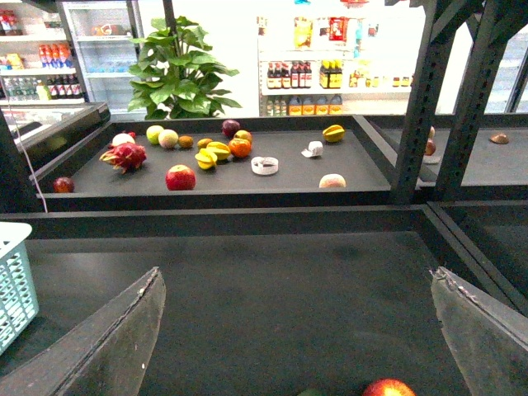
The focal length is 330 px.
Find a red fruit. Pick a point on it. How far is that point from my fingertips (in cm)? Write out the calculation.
Where the fingertips would meet: pixel (290, 275), depth ≈ 10.0 cm
Red fruit: pixel (127, 156), depth ≈ 119.0 cm
Forward = object depth − fingertip depth = 119.0 − 10.0 = 109.0 cm
Right of the fingertips ≈ -50.5 cm
Down from the fingertips ≈ -18.9 cm
Total distance = √(forward² + right² + down²) = √(109.0² + (-50.5)² + (-18.9)²) = 121.6 cm
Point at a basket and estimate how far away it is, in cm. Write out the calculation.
Position in the image: (19, 305)
Edge pixels: (19, 223), (19, 333)
Span in the image = 333 − 223 = 110 px
True span ≈ 20.1 cm
Depth = focal length × true span / span in the image = 330 × 20.1 / 110 = 60.3 cm
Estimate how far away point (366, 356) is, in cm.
56.5
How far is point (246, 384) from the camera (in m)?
0.53
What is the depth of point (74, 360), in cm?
6.3
